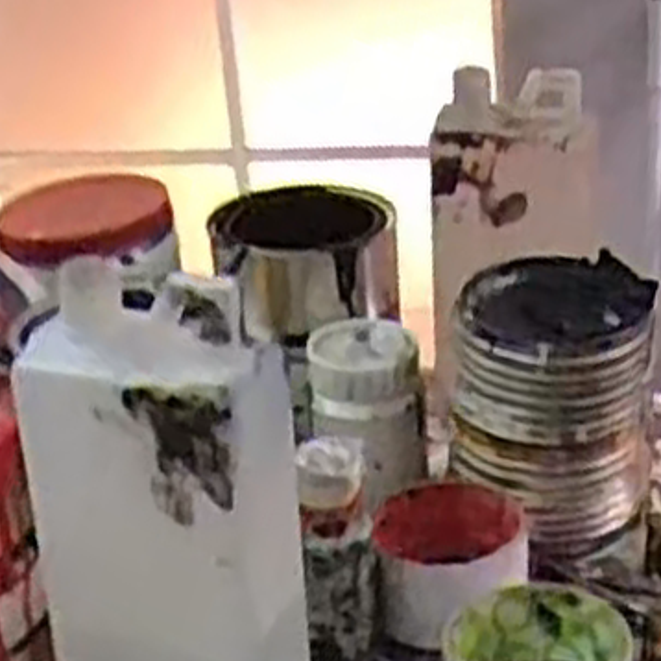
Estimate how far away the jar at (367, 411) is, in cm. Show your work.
Endpoints: (357, 318), (373, 514)
Physical size ≈ 10.9 cm
Apparent size = sqrt((373 - 357)^2 + (514 - 318)^2) = 197 px
Focal length ≈ 1390 px
Depth = focal length * physical size / apparent size = 1390 * 10.9 / 197 = 76.9 cm
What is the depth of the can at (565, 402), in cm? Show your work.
Endpoints: (560, 257), (546, 555)
Physical size ≈ 16.0 cm
Apparent size = sqrt((560 - 546)^2 + (555 - 257)^2) = 298 px
Depth = focal length * physical size / apparent size = 1390 * 16.0 / 298 = 74.6 cm
